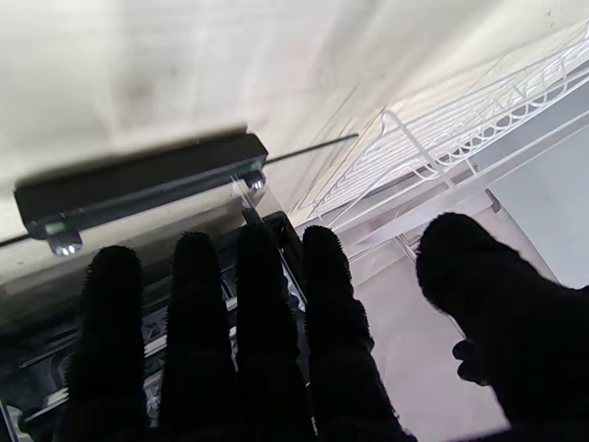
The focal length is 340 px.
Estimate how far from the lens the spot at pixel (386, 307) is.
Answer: Looks like 70.5 cm.
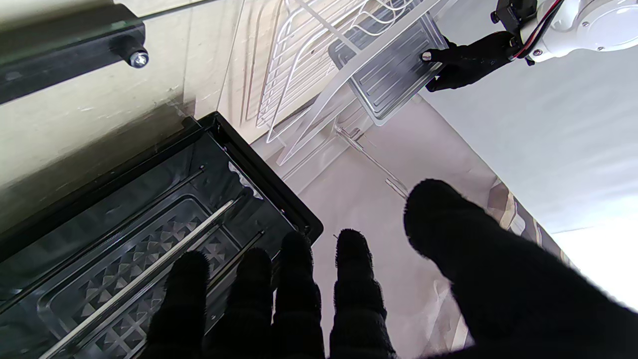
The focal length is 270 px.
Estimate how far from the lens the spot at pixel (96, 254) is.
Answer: Looks like 31.8 cm.
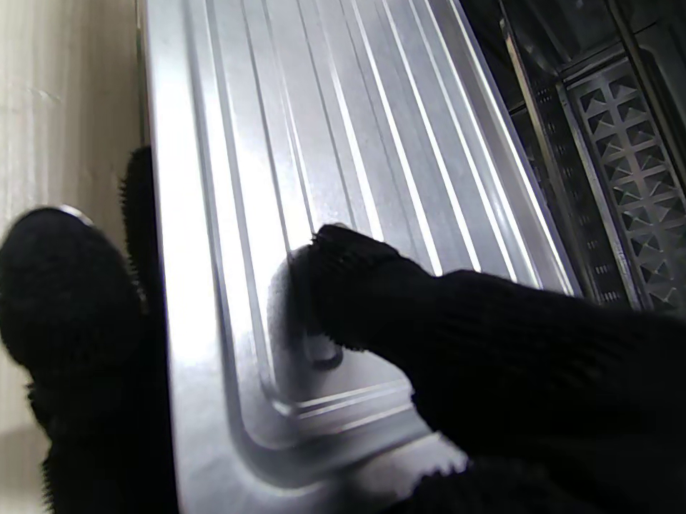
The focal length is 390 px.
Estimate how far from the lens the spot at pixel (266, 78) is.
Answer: Looks like 13.8 cm.
